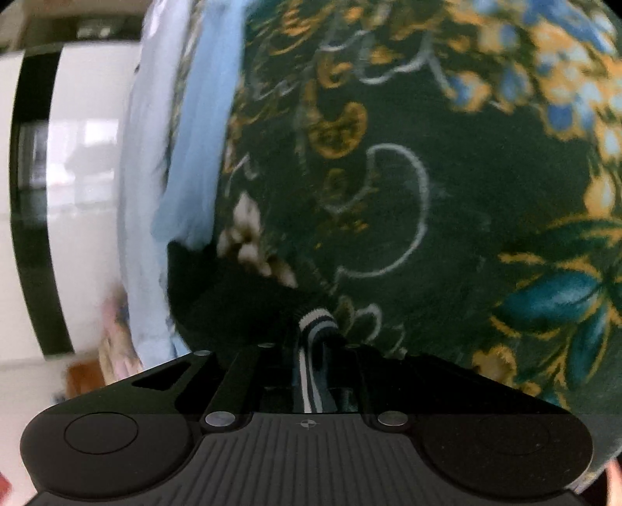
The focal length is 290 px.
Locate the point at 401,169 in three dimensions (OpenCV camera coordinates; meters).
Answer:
(0.039, -0.040, 0.112)

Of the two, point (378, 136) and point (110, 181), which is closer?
point (378, 136)

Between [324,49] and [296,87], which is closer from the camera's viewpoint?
[324,49]

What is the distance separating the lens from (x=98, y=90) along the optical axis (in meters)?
1.11

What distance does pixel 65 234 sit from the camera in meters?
1.32

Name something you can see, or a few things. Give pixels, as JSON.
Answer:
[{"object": "bunched striped band", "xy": [315, 323]}, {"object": "blue strip", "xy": [198, 156]}]

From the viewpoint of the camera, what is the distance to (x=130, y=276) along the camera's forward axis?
0.66 metres

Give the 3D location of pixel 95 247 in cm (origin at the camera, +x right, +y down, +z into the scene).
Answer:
(-132.1, -11.7, 146.3)

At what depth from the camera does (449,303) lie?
4.03 inches

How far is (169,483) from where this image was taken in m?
0.04

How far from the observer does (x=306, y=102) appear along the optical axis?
0.502ft

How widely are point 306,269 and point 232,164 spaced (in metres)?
0.13

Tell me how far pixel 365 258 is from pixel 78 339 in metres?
2.24

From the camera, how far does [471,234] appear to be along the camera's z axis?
3.63 inches

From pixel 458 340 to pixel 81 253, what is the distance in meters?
1.98

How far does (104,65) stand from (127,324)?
4.874 ft

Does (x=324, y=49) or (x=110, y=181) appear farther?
(x=110, y=181)

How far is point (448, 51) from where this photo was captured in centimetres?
8.3
